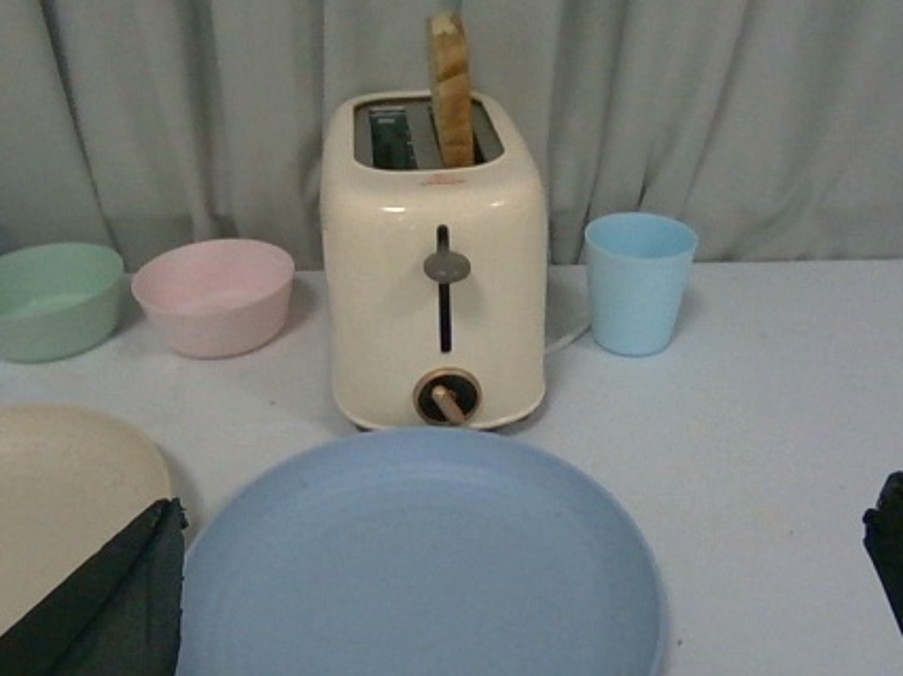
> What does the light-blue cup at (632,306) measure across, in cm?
6.7 centimeters.
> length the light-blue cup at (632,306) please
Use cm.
10.9 centimeters.
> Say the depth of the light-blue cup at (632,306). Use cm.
59.3 centimeters.
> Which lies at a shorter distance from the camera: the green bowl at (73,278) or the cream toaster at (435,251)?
The cream toaster.
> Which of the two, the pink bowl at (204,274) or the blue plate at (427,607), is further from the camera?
The pink bowl.
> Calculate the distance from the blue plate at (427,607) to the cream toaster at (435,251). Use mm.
183 millimeters.
